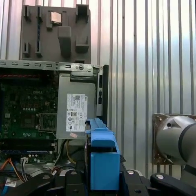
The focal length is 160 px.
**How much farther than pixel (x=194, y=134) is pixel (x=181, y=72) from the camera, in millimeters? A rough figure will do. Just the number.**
157

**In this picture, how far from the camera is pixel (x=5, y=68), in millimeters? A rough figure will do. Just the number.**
307

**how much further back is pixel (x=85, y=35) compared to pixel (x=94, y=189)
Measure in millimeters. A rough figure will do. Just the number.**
394

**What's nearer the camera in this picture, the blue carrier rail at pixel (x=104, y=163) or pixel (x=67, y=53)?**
blue carrier rail at pixel (x=104, y=163)

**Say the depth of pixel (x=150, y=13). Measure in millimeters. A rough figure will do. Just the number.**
556

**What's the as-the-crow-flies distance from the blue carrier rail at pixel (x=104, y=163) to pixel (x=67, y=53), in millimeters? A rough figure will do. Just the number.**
412

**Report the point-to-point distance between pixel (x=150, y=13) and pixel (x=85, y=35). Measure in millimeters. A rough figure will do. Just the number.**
242

